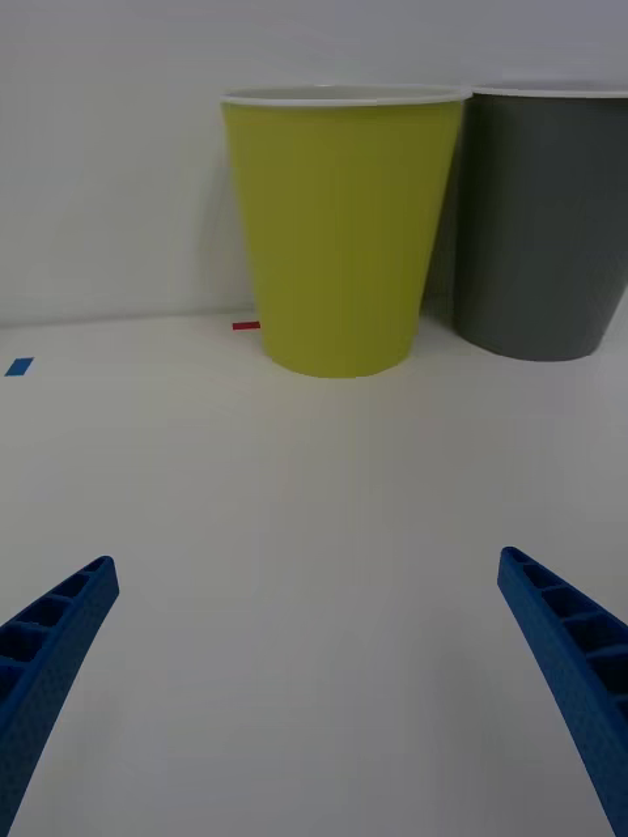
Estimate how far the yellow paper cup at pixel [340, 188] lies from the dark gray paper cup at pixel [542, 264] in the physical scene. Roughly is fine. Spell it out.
twenty centimetres

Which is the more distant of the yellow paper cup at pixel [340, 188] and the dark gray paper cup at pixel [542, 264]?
the dark gray paper cup

